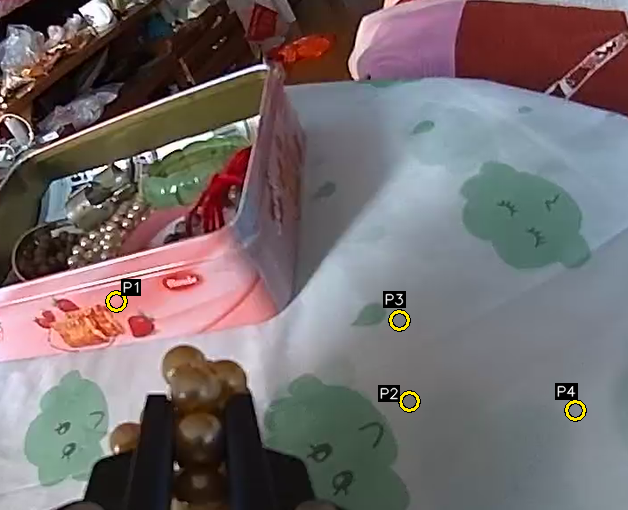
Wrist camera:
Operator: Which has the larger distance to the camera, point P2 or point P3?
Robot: point P3
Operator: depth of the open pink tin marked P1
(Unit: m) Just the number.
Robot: 0.222
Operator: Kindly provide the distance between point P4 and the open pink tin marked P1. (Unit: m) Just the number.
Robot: 0.183
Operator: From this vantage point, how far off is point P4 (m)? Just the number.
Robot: 0.142
